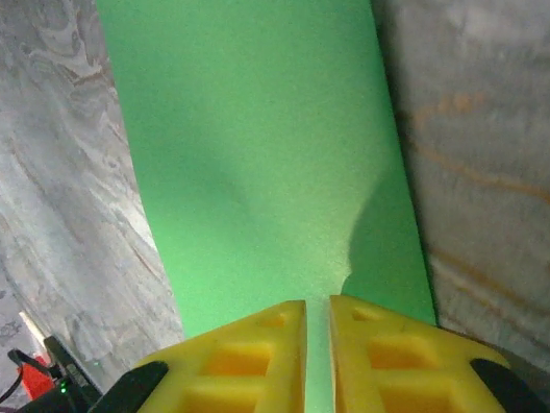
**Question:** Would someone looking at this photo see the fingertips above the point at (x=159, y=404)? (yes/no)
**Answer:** Yes.

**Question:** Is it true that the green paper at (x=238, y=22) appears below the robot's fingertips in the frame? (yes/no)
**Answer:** No.

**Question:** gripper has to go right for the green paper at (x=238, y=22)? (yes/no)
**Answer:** No

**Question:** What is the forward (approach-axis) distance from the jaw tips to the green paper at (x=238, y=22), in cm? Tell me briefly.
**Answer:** Close to 2.3 centimetres.

